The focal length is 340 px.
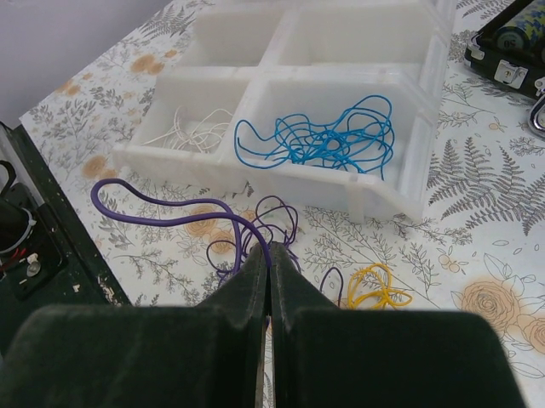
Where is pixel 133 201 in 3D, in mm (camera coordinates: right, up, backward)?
(-179, 9, -428)

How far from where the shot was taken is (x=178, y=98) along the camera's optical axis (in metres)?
0.425

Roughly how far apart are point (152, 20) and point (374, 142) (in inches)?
21.26

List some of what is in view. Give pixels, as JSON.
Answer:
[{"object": "purple cable", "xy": [171, 219]}, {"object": "white cable", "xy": [192, 131]}, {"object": "blue cable", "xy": [324, 137]}]

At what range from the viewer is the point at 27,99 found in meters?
0.643

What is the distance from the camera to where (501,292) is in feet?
0.885

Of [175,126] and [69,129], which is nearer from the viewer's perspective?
[175,126]

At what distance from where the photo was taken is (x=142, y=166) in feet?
1.247

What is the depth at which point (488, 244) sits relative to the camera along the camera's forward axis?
11.43 inches

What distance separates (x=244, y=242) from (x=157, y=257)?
0.346 feet

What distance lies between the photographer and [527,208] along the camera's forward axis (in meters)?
0.296

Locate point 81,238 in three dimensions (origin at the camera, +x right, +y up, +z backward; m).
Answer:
(-0.246, -0.039, -0.426)

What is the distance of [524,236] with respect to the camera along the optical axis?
11.24 inches

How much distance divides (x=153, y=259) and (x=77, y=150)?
10.33 inches

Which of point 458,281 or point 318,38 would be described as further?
point 318,38

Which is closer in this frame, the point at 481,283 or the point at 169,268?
the point at 481,283

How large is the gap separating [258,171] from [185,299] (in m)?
0.155

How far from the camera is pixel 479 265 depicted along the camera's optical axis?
284 millimetres
